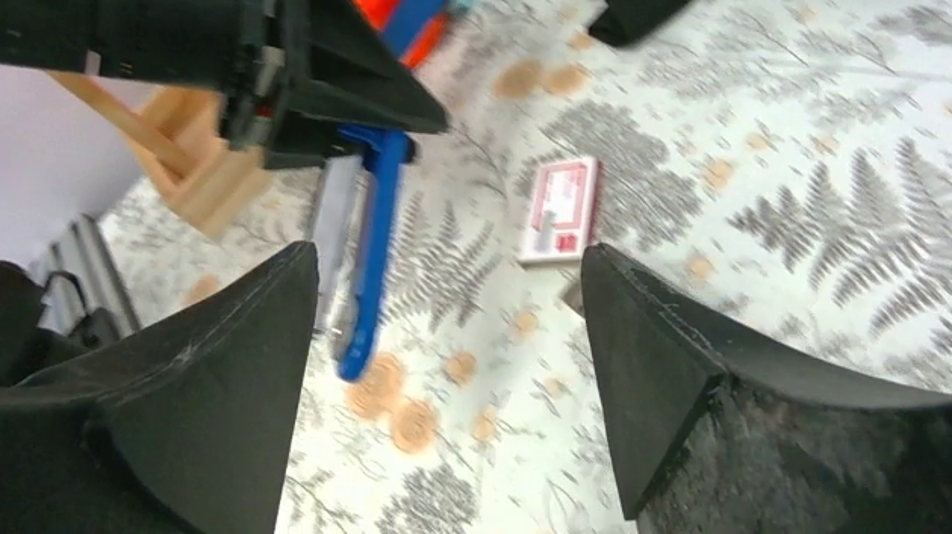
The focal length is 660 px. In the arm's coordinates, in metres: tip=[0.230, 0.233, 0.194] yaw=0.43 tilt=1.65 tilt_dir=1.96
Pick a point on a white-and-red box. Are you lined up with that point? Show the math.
White-and-red box: pixel (565, 189)
Spot straight below the gripper: (683, 504)
Error right in the picture ≈ -0.022 m
Error up in the picture ≈ 0.171 m
Picture right, in the arm's axes = (cos(yaw), sin(yaw)) = (cos(0.43), sin(0.43)) = (0.909, 0.417)
Picture up, in the arm's axes = (-sin(yaw), cos(yaw)) = (-0.417, 0.909)
Move = error right × picture right + error up × picture up = -0.022 × (0.909, 0.417) + 0.171 × (-0.417, 0.909) = (-0.091, 0.146) m
New position = tip + move = (0.230, 0.233) + (-0.091, 0.146) = (0.139, 0.379) m
Distance to move = √((-0.091)² + 0.146²) = 0.172 m
Lined up (within 0.02 m)? 0.172 ≥ 0.02, so no
